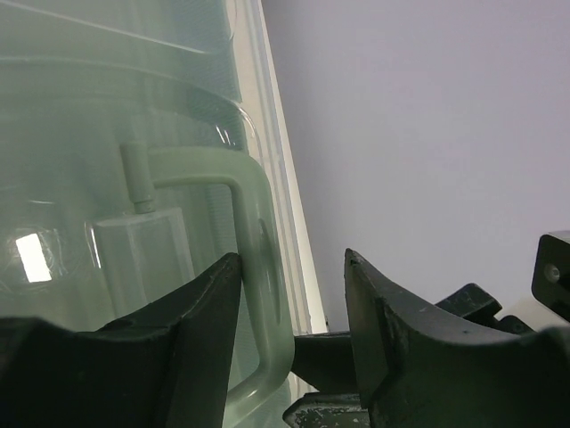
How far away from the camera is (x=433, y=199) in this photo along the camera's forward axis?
55.6 cm

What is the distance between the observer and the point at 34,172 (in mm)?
176

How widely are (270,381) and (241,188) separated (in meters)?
0.08

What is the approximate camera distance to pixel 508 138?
0.48 metres

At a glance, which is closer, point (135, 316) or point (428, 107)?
point (135, 316)

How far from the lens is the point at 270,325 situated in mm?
151

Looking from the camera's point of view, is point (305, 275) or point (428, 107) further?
point (305, 275)

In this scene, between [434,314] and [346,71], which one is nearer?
[434,314]

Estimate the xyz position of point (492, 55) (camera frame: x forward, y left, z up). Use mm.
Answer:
(463, -283, 211)

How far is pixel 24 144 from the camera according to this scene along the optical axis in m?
0.17

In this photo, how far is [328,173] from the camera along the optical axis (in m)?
0.64

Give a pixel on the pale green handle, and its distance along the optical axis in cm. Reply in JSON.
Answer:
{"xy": [254, 268], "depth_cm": 15.0}

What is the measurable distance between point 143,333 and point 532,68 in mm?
558

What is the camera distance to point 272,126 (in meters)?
0.57

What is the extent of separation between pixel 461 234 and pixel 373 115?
0.779ft

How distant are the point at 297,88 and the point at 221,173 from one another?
1.706 feet

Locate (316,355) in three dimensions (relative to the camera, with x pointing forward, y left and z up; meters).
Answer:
(0.164, -0.016, -0.068)

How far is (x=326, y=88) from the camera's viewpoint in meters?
0.59
